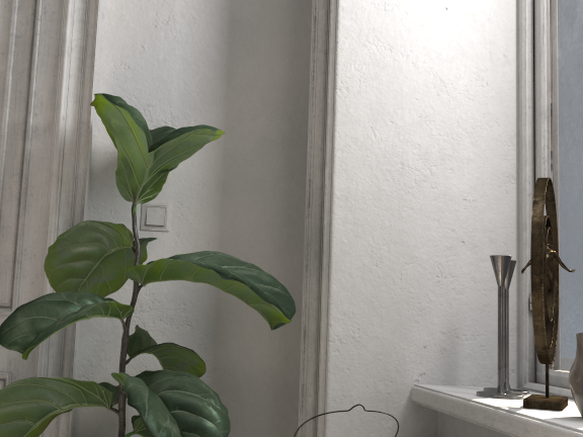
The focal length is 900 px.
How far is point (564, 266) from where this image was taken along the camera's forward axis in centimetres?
173

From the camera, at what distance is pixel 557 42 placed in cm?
218

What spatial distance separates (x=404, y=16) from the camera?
226 cm

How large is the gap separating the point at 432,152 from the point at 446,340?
0.46m

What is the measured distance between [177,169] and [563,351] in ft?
3.63

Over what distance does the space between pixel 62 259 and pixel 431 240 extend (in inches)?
36.8

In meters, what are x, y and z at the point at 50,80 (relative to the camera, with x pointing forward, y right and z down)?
(2.50, -0.69, -0.39)

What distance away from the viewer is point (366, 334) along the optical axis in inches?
85.0

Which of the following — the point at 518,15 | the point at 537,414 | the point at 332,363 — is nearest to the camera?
the point at 537,414

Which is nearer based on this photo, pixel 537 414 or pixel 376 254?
pixel 537 414

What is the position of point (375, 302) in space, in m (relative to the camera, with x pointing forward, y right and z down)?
(2.17, 0.20, 0.20)

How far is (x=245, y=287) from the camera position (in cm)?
202

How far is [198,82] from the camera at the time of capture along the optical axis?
99.9 inches

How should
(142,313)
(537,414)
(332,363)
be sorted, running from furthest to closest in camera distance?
(142,313)
(332,363)
(537,414)

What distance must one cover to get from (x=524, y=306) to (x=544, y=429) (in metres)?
0.79

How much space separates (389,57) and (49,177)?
988 millimetres

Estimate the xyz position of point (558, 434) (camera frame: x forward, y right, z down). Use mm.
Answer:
(1380, 394, 320)

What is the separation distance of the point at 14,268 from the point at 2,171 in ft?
0.93

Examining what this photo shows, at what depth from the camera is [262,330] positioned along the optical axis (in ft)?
8.17

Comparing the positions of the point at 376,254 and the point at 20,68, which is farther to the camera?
the point at 20,68

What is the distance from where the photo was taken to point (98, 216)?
246cm

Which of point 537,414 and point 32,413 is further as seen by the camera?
point 32,413

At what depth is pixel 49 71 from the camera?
8.21 ft
